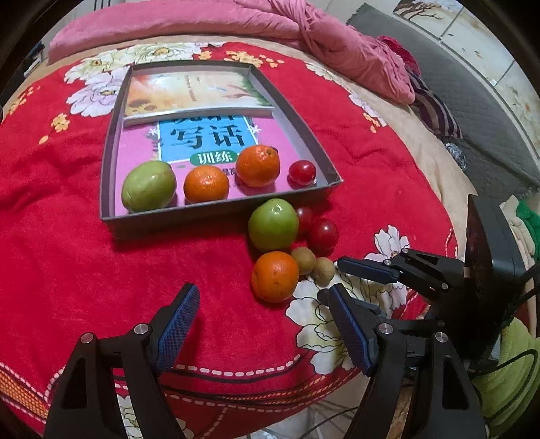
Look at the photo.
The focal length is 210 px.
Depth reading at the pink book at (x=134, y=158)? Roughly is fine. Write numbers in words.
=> one hundred seventy-four millimetres
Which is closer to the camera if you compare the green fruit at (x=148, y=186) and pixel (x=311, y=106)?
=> the green fruit at (x=148, y=186)
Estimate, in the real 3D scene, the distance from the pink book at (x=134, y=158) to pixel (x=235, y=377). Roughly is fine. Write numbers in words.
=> two hundred twenty-one millimetres
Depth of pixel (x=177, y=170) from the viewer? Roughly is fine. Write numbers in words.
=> one hundred eighty-five millimetres
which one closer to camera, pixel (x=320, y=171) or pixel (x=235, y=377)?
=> pixel (x=235, y=377)
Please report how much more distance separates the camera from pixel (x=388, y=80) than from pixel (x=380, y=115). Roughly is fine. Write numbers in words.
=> eighty-three millimetres
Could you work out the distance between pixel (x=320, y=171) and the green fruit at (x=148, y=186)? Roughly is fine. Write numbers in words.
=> one hundred eighty-four millimetres
